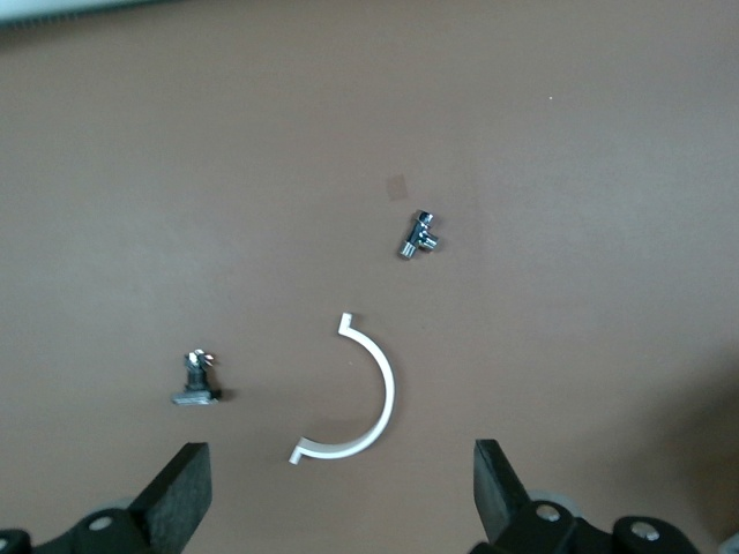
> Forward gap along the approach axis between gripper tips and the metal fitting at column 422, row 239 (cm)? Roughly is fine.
~38 centimeters
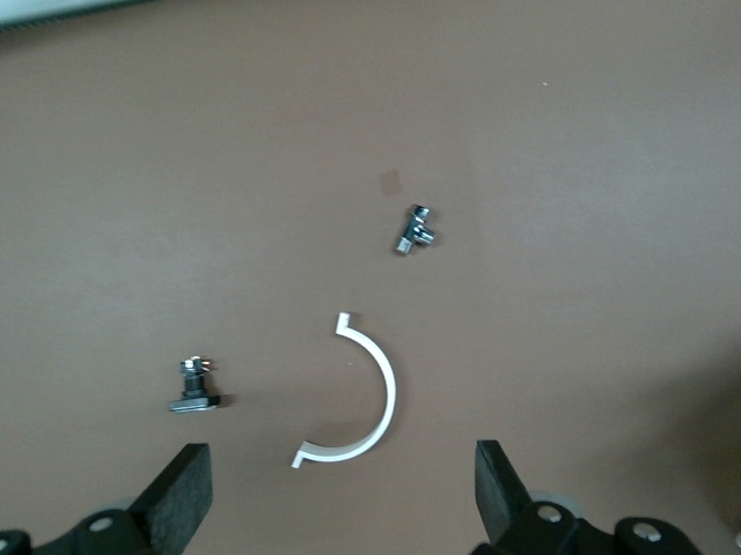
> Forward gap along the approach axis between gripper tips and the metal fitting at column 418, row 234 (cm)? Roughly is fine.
~37 centimeters
